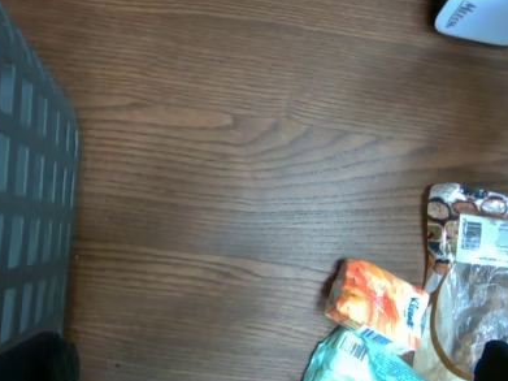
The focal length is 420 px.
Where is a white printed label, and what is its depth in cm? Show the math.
Pixel: (489, 246)
Opposite edges: (487, 264), (493, 219)
Apparent span = √((493 − 487)² + (264 − 219)²) = 45 px
Actual span ≈ 3.7 cm
Distance from the camera = focal length × actual span / apparent span = 420 × 3.7 / 45 = 34.5 cm
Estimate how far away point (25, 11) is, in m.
0.359
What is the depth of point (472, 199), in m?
0.353
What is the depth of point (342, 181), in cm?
37.2
